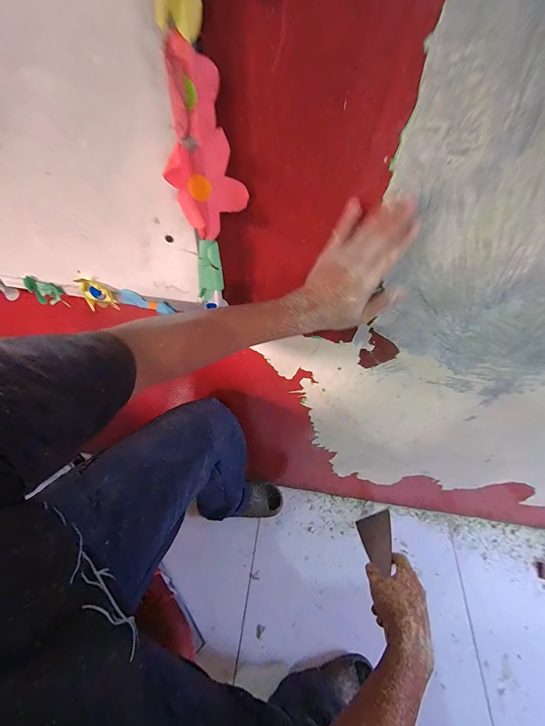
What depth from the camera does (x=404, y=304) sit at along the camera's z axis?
41.8 cm

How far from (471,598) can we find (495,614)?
0.187ft

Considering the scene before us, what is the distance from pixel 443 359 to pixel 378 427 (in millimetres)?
238

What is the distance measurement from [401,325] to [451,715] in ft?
3.035

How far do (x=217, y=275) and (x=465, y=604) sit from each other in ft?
3.475

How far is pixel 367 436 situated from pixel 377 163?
553 millimetres

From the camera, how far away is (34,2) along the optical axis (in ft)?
0.686

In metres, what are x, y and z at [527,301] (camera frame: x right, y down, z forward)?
(0.329, -0.079, 0.390)

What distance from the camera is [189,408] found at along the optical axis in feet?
1.941

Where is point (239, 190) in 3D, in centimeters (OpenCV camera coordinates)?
(-3.7, -19.0, 33.1)

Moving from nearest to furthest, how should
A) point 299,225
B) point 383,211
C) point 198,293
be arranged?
1. point 383,211
2. point 299,225
3. point 198,293

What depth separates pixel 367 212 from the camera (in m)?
0.328

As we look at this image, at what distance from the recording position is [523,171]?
0.287 meters

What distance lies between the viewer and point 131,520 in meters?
0.455

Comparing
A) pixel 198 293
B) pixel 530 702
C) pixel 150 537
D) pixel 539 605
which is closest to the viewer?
pixel 198 293

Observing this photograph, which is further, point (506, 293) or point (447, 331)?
point (447, 331)

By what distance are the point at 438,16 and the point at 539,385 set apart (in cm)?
50.3

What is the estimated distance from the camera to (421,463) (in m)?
0.735

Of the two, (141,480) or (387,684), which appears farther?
(141,480)

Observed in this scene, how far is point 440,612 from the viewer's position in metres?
0.807

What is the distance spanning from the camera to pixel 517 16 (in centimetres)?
21.9

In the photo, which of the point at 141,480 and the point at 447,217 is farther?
the point at 141,480

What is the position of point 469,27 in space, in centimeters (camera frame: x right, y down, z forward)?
(14.8, -25.2, 22.6)
